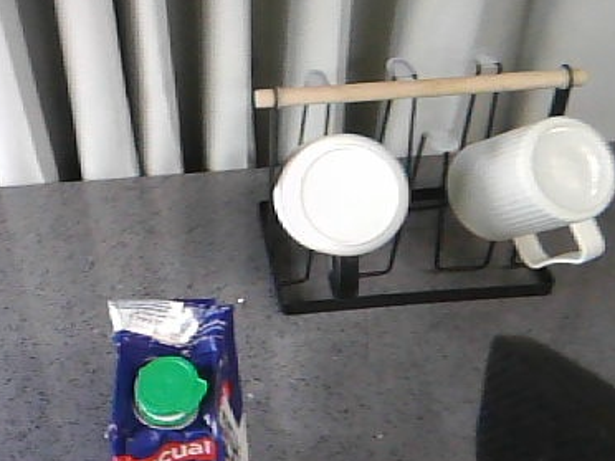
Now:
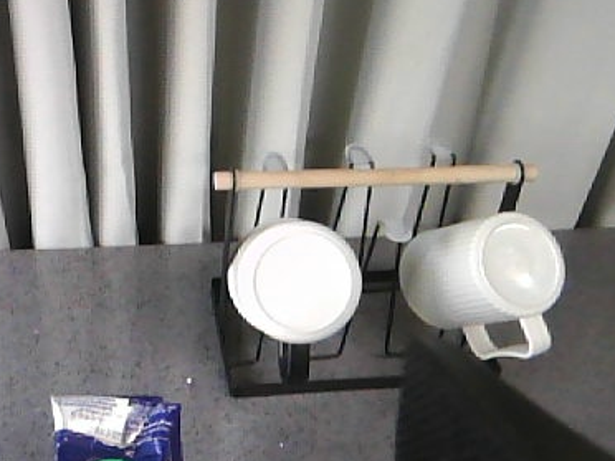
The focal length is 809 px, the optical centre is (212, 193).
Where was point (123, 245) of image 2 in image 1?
[170, 173]
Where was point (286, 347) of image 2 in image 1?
[335, 262]
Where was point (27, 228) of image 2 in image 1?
[75, 162]
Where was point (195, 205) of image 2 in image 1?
[239, 132]
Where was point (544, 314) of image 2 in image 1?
[597, 218]
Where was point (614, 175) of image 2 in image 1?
out of view
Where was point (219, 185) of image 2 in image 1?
[260, 103]
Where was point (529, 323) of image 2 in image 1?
[581, 228]
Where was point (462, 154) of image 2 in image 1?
[510, 67]
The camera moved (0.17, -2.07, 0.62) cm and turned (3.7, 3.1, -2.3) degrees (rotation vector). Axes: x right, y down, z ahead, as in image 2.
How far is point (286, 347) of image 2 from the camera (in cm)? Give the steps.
Same point in image 1: (335, 262)
Lens distortion: small
Corrected for the turn = (335, 262) rotated by (-3.7, -3.1, 2.3) degrees = (287, 318)
Disparity in y = 318 - 347 = -29 px
Pixels from centre = 318 - 193 = 125 px
Depth = (focal length * move down - pixels from centre * move ahead) / disparity = (809 * (-2.07) - 125 * 0.62) / (-29) = (-1674.63 - 77.5) / (-29) = -1752.13 / (-29) = 60.4 cm
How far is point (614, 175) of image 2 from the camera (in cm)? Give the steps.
Same point in image 1: out of view, so can't triangulate
Estimated depth ~ 83.3 cm
